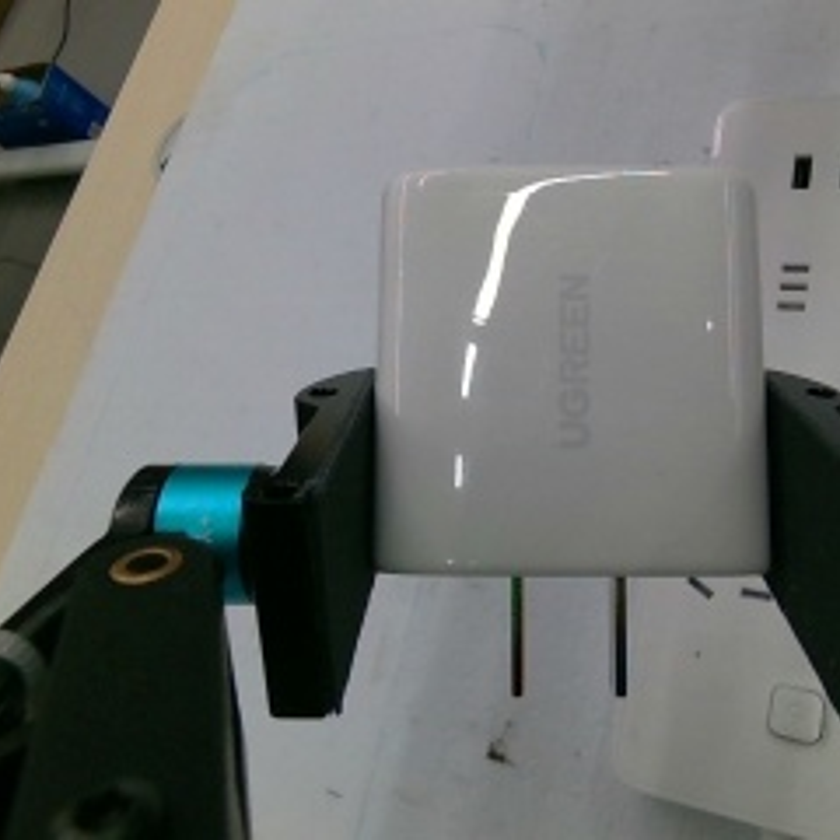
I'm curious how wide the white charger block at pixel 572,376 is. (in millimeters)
42 mm.
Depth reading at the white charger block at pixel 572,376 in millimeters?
79 mm.
